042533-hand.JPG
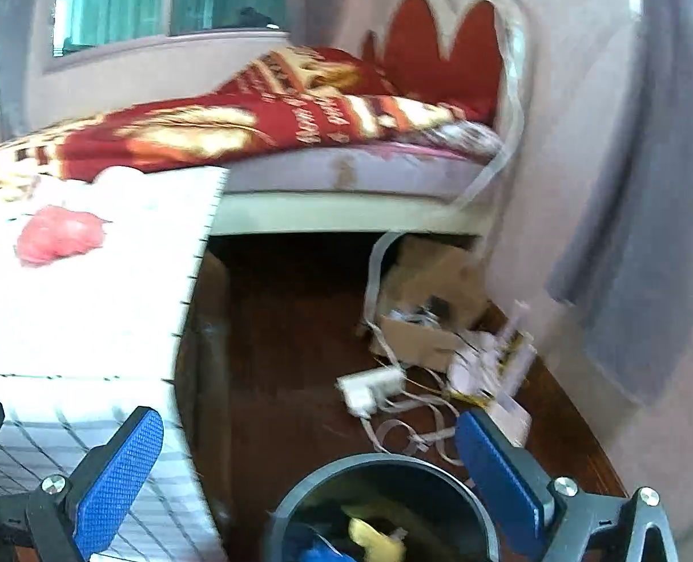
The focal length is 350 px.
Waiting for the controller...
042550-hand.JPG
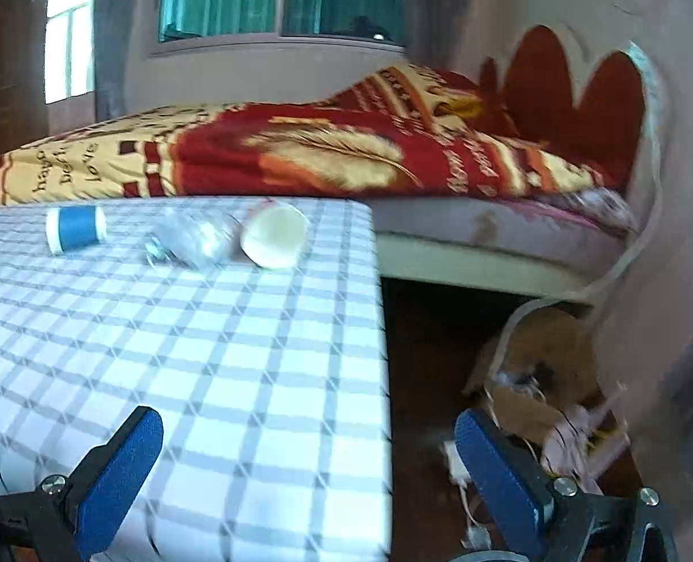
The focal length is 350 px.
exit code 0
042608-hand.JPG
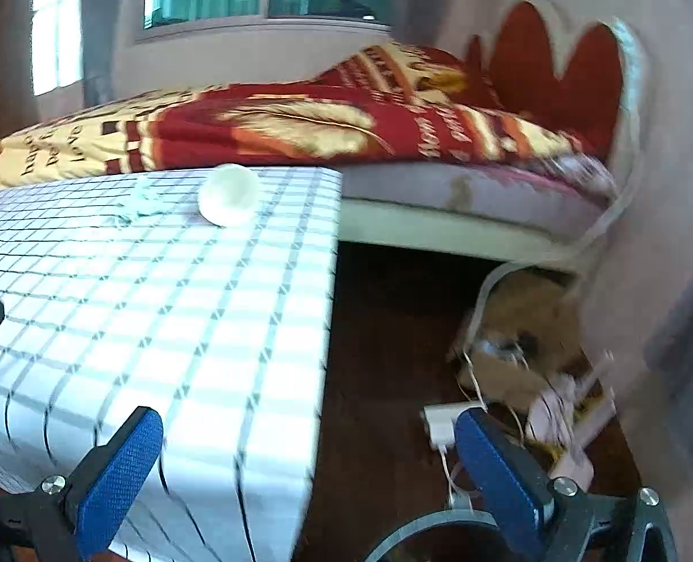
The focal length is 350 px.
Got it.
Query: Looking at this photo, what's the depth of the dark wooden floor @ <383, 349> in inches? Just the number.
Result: 34.0
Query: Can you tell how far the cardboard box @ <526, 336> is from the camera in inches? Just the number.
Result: 34.4
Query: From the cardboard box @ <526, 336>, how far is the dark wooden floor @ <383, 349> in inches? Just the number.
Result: 16.1
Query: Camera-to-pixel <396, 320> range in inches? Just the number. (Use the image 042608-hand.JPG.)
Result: 37.9
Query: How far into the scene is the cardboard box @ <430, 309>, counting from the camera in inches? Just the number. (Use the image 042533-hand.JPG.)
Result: 38.4
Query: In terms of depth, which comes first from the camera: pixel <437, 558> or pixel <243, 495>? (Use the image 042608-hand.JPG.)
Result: pixel <243, 495>
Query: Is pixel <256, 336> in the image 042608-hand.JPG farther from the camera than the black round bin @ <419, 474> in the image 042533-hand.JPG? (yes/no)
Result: No.
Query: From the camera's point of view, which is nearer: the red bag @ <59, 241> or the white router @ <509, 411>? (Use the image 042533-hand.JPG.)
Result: red bag
